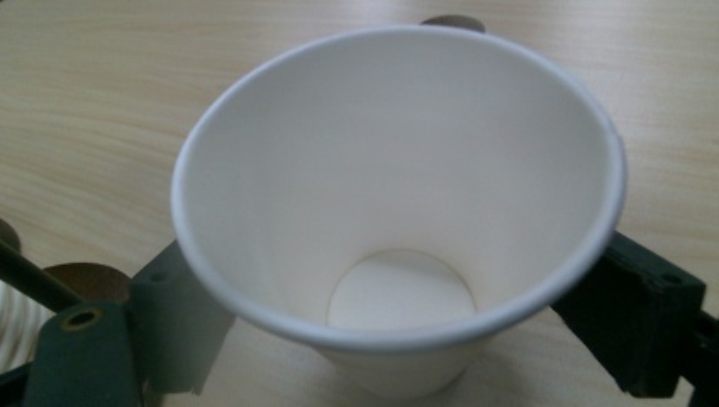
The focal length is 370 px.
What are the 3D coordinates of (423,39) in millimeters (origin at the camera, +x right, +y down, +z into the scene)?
(15, -39, 87)

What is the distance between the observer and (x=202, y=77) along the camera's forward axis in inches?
10.45

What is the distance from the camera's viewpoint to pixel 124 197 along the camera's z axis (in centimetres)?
19.7

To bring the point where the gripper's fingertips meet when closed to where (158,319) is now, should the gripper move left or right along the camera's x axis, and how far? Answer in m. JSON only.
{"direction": "left", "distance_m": 0.042}

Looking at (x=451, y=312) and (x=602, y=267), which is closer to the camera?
(x=602, y=267)

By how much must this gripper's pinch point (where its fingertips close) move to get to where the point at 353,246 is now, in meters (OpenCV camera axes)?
(-0.011, 0.008, 0.008)

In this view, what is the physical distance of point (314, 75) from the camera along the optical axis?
0.09m

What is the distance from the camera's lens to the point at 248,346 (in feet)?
0.45

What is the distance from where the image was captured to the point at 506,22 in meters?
0.26

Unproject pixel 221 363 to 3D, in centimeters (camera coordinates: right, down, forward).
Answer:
(-5.0, 5.9, 13.4)

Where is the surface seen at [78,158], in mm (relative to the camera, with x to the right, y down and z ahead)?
(-171, -27, 224)

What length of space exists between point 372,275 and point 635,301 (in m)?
0.08

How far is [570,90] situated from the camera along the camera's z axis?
6.6cm

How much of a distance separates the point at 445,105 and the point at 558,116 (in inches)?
1.20

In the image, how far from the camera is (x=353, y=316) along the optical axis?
0.389 feet

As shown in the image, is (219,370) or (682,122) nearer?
(219,370)

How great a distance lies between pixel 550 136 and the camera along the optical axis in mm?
70

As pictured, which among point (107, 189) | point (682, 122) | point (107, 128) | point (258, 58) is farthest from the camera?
point (258, 58)

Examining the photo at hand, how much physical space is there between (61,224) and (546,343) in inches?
9.12

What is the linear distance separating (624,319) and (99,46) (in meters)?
0.41

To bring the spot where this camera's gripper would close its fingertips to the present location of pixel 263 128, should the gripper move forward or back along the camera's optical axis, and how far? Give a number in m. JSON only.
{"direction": "back", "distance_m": 0.025}

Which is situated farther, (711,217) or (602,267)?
(711,217)

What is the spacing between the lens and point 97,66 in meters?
0.30

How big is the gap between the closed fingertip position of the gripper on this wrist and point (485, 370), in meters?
0.06

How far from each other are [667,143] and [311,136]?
0.578 feet

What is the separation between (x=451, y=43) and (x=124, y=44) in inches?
13.35

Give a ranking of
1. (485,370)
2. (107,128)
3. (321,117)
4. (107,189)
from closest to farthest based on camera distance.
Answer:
(321,117), (485,370), (107,189), (107,128)
